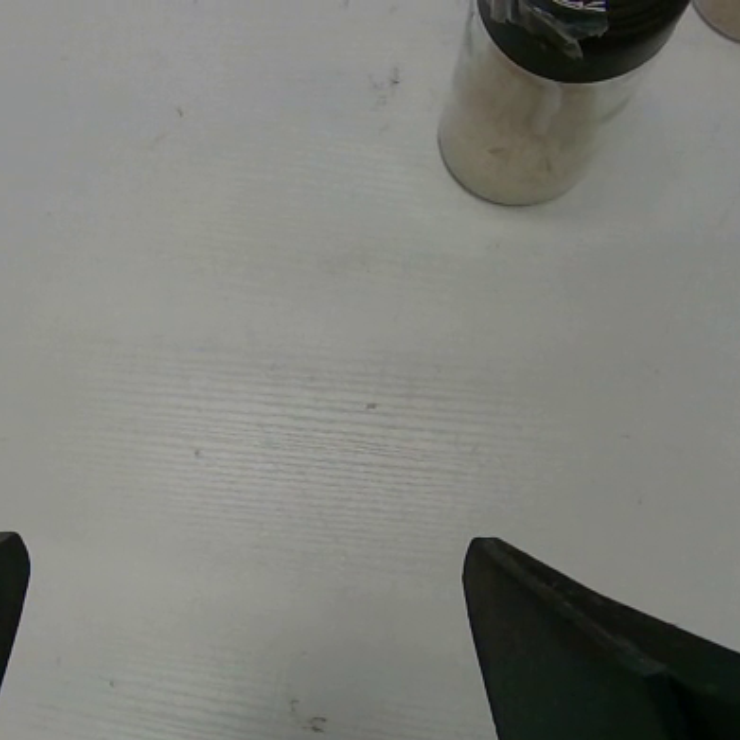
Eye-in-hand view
### how far r the fingers from the jar at (x=547, y=67)
A rough figure will do.
About 18 cm

